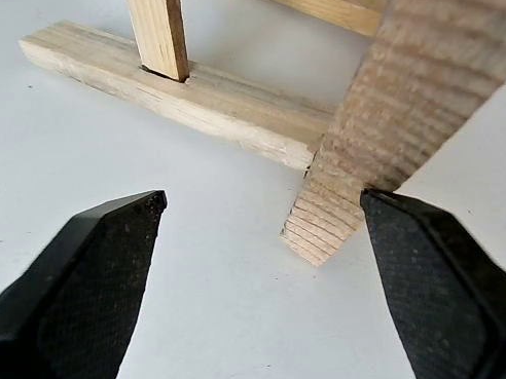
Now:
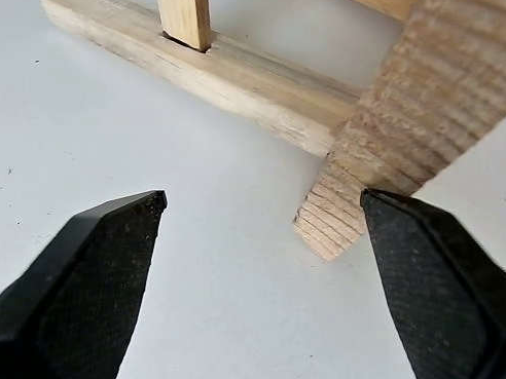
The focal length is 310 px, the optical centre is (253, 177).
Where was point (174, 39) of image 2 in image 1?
[153, 72]
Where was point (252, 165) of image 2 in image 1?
[237, 183]
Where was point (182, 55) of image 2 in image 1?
[162, 87]
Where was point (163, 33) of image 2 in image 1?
[142, 66]
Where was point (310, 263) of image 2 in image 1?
[297, 271]
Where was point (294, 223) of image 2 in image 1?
[282, 235]
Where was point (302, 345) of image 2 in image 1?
[296, 349]
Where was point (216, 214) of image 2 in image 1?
[207, 232]
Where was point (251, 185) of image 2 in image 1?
[238, 202]
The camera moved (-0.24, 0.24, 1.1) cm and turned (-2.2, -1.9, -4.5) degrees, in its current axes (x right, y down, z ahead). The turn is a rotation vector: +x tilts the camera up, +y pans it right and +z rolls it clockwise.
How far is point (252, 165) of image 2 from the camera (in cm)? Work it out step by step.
Match in image 1: (237, 183)
Lens distortion: small
Corrected for the turn = (237, 183) rotated by (2.2, 1.9, 4.5) degrees = (247, 170)
Parallax in x = 247 − 252 = -5 px, too small to triangulate
Estimated depth ≈ 16.5 cm
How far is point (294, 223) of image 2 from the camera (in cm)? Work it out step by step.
Match in image 1: (282, 235)
Lens distortion: small
Corrected for the turn = (282, 235) rotated by (2.2, 1.9, 4.5) degrees = (288, 225)
Parallax in x = 288 − 294 = -6 px, too small to triangulate
Estimated depth ≈ 14.7 cm
